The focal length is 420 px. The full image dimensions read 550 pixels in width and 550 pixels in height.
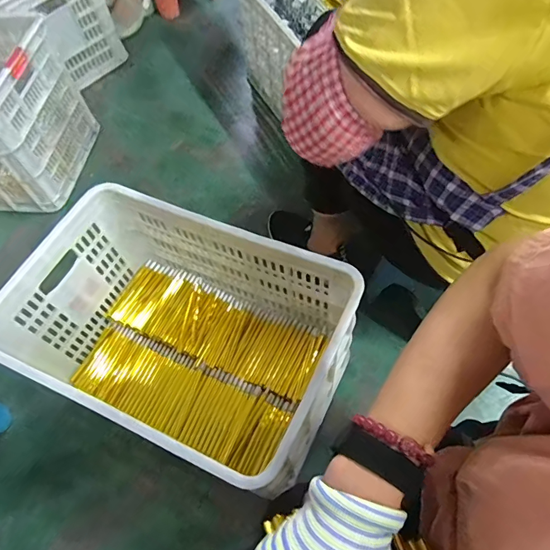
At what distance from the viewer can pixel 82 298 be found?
2.727 ft

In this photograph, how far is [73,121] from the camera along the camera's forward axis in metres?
1.232

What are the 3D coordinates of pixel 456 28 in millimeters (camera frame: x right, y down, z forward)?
(144, -191, 347)

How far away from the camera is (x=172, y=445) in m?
0.521

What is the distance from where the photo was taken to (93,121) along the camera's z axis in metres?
1.325

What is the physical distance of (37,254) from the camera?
0.715m

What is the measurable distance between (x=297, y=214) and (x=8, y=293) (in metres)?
0.637

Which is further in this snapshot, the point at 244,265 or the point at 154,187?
the point at 154,187

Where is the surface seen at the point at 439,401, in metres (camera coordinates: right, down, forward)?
(0.123, 0.095, 0.295)

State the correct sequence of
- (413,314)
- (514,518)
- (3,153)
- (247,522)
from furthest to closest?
(3,153) > (413,314) > (247,522) > (514,518)

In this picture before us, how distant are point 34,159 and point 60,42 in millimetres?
468

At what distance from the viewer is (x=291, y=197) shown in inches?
43.28

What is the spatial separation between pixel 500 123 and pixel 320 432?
586 millimetres

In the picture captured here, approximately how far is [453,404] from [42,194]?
113.9 cm

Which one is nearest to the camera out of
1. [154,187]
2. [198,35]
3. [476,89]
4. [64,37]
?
[476,89]

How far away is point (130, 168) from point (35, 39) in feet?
1.119

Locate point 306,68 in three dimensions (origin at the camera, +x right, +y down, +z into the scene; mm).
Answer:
(32, -199, 435)

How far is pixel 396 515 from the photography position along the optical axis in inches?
10.36

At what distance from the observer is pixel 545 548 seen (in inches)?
8.28

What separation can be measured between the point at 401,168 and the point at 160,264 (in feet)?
1.910

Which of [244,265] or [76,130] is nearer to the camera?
[244,265]

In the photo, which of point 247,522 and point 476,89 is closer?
point 476,89

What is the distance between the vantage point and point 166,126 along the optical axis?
52.70 inches
